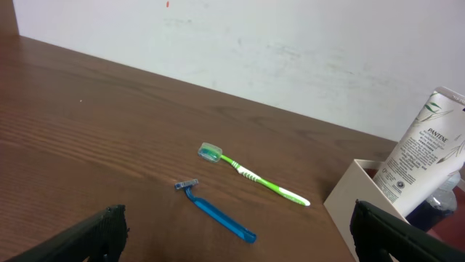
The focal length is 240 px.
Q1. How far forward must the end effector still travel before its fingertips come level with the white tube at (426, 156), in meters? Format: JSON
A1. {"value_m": 0.133}

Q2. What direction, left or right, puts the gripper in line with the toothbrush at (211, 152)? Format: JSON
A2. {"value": "left"}

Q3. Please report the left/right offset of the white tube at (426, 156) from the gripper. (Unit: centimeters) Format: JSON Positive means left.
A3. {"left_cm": -19.7}

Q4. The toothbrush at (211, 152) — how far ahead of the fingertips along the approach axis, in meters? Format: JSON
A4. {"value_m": 0.252}

